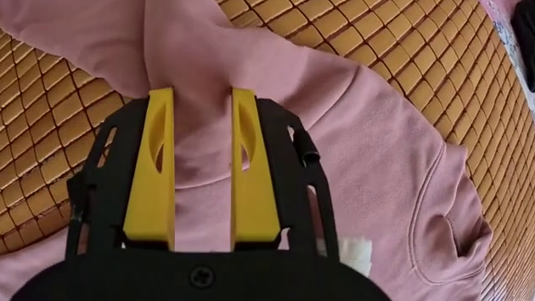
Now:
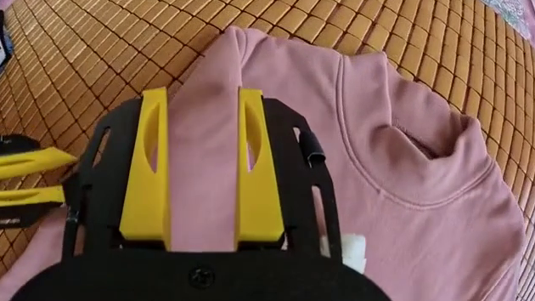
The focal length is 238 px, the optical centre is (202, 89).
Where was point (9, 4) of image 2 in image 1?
out of view
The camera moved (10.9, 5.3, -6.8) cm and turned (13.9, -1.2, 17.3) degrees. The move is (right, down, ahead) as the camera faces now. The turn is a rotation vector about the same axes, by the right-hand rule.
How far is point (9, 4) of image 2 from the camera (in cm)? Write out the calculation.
Same point in image 1: out of view, so can't triangulate
Depth ≈ 53.4 cm
